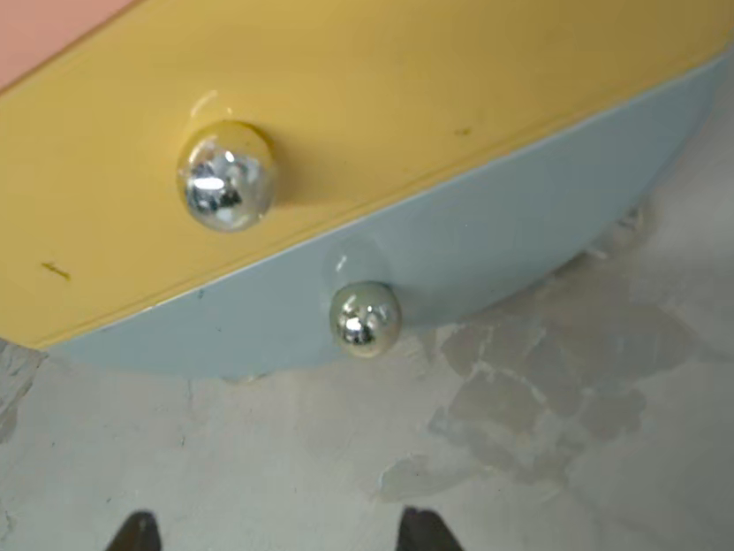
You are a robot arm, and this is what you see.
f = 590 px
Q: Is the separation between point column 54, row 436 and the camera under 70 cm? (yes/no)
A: Yes
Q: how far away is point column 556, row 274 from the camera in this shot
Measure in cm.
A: 24.0 cm
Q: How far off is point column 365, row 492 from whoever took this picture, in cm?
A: 23.5 cm
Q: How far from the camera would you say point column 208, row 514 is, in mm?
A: 256 mm
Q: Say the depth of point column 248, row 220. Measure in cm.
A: 11.8 cm
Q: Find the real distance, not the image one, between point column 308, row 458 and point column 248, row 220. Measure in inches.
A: 6.0 in
